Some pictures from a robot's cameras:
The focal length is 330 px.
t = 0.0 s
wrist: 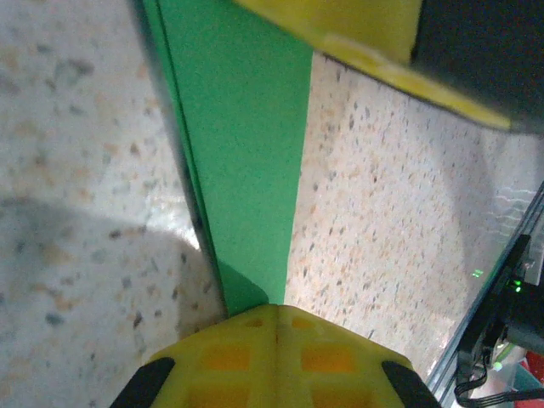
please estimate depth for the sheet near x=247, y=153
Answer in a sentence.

From the lens, the sheet near x=247, y=153 is about 7.9 cm away.

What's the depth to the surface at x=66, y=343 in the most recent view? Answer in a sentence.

In camera coordinates, the surface at x=66, y=343 in the most recent view has a depth of 6.0 cm.

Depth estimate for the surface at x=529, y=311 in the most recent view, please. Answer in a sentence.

Seen from the camera, the surface at x=529, y=311 in the most recent view lies at a depth of 30.0 cm.

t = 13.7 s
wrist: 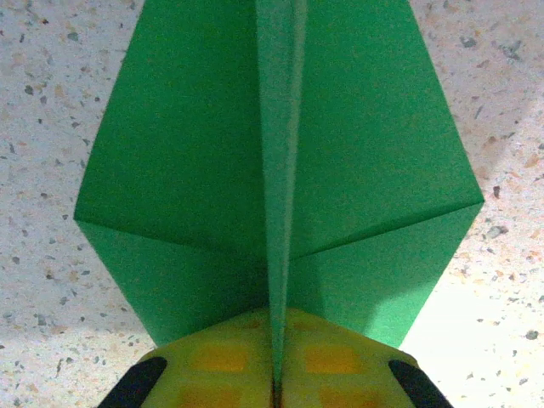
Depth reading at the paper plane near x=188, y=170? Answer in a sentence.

In this image, the depth of the paper plane near x=188, y=170 is roughly 8.3 cm.

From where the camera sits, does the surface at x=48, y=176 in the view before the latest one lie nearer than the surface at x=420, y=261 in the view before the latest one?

Yep.

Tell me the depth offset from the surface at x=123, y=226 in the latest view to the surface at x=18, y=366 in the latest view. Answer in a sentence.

The depth gap between the surface at x=123, y=226 in the latest view and the farther surface at x=18, y=366 in the latest view is 2.6 cm.

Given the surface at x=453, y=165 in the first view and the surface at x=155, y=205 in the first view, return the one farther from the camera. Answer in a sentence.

Checking the surface at x=453, y=165 in the first view against the surface at x=155, y=205 in the first view, the farther from the camera turns out to be the surface at x=453, y=165 in the first view.

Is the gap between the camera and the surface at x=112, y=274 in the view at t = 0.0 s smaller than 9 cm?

Yep.

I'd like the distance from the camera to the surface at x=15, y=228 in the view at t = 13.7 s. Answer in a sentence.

The camera is separated from the surface at x=15, y=228 in the view at t = 13.7 s by 10.0 cm.

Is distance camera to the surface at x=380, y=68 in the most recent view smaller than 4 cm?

Nope.

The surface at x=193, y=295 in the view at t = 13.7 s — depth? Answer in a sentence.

The range from the camera to the surface at x=193, y=295 in the view at t = 13.7 s is 8.9 cm.

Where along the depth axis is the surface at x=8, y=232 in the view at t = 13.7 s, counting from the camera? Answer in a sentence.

From where the picture was taken, the surface at x=8, y=232 in the view at t = 13.7 s is about 10.0 cm away.

